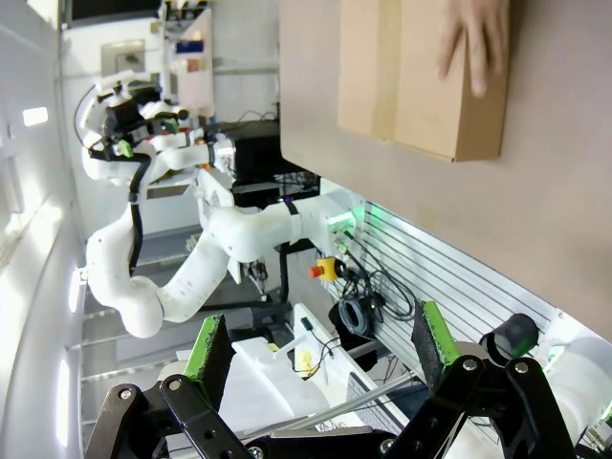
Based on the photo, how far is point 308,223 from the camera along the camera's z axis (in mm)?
949

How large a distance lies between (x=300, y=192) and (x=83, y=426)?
312.0 cm

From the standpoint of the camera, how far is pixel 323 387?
1129 millimetres

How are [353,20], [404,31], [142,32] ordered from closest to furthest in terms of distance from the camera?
[404,31]
[353,20]
[142,32]

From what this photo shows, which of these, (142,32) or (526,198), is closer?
(526,198)

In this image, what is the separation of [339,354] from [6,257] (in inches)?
113.17

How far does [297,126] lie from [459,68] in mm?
633

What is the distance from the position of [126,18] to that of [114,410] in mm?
5811

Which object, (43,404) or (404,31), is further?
(43,404)

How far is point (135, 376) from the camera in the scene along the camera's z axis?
3317 millimetres

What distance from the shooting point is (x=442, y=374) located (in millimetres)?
100

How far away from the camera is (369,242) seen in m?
0.97

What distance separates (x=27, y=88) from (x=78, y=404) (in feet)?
11.75

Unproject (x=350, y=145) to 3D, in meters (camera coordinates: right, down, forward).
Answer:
(0.093, -0.195, 0.722)

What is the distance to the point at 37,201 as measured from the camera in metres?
3.08

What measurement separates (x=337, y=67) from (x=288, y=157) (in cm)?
36.2

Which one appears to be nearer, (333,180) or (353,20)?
(353,20)

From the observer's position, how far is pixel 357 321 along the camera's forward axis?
1.07 meters

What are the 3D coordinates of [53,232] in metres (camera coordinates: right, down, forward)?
(-3.046, -0.054, 3.407)

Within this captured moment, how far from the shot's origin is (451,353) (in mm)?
103

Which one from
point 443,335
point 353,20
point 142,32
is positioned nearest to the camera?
point 443,335

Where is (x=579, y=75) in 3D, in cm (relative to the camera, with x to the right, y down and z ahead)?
(31.3, -18.6, 27.9)

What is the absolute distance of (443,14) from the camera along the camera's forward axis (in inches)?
12.48
